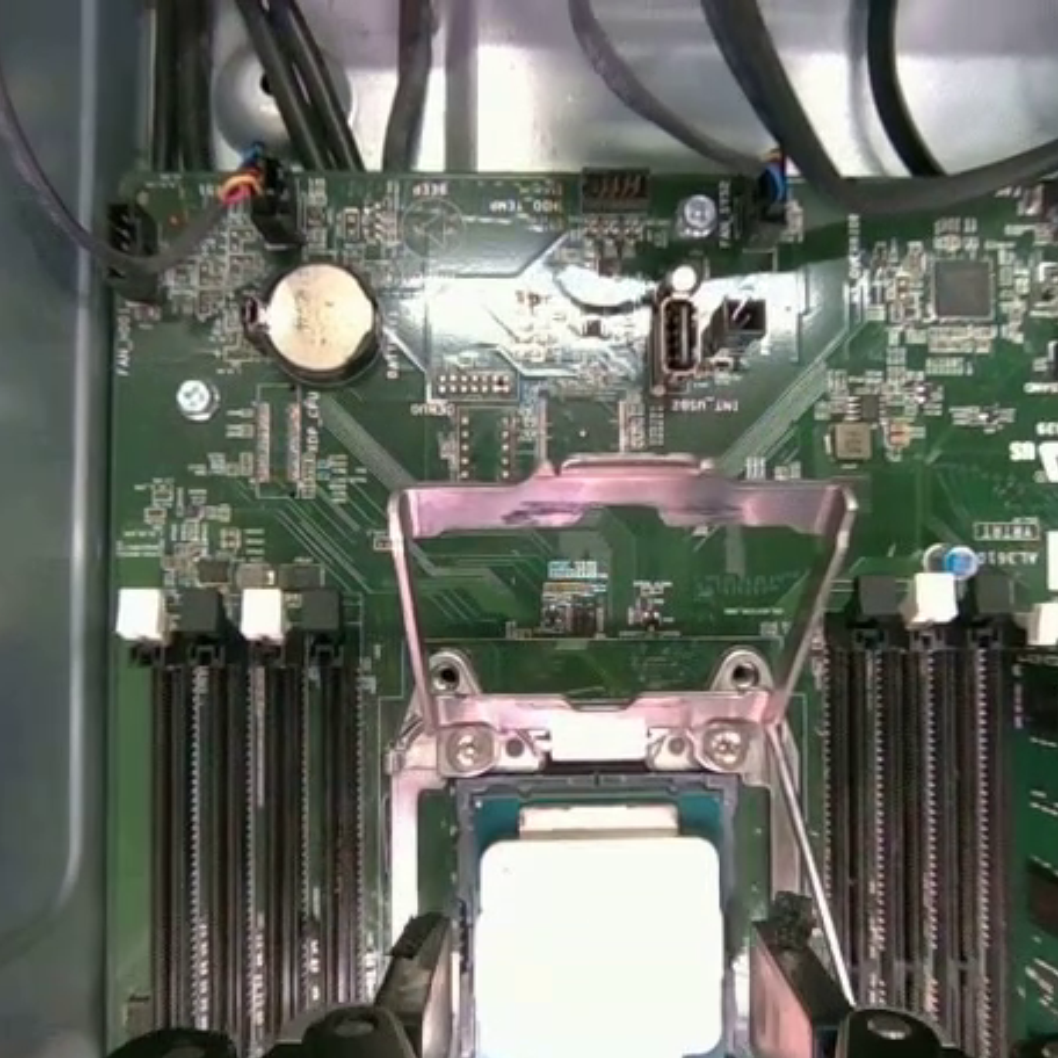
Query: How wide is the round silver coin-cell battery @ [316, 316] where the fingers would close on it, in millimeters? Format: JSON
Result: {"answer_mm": 22}
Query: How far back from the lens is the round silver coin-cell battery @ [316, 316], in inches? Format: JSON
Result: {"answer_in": 6.6}
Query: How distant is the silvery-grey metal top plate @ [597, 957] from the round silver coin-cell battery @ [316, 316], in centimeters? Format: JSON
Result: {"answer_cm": 12.6}
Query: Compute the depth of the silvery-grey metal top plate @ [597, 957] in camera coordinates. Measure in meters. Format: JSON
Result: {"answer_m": 0.164}
